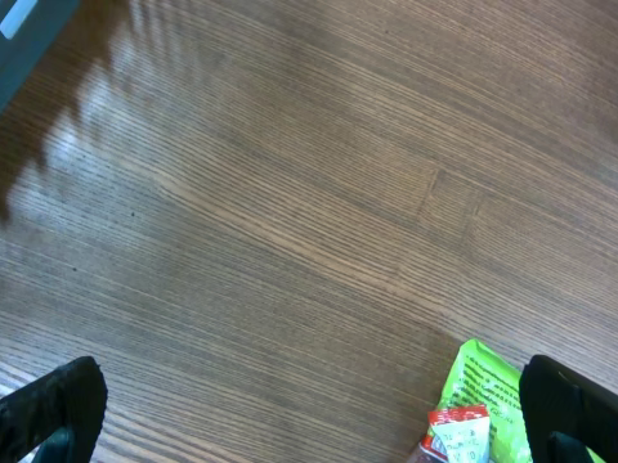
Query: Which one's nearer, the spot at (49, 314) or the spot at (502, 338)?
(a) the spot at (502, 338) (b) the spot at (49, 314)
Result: b
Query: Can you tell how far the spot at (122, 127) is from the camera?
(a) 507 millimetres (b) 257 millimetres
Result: b
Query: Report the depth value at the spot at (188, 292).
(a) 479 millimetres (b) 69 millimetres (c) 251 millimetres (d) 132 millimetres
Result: c
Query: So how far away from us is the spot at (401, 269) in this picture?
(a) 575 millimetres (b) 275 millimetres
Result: b
